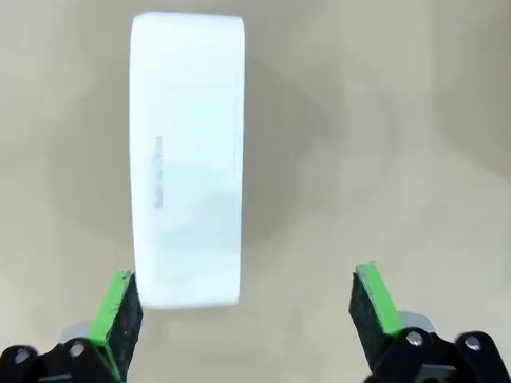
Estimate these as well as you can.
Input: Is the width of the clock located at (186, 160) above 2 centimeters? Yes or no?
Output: Yes.
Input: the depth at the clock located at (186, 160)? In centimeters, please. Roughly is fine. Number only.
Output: 16
